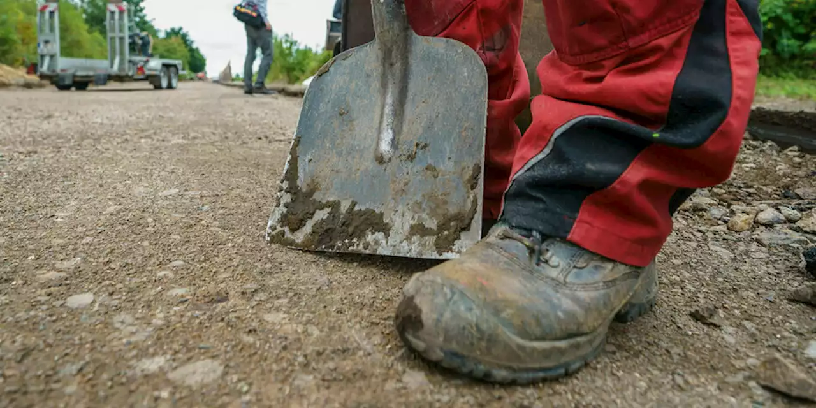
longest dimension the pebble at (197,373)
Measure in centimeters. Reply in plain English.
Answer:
I make the pebble at (197,373) about 5.1 centimeters.
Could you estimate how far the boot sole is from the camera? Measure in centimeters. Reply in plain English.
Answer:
Looks like 66.2 centimeters.
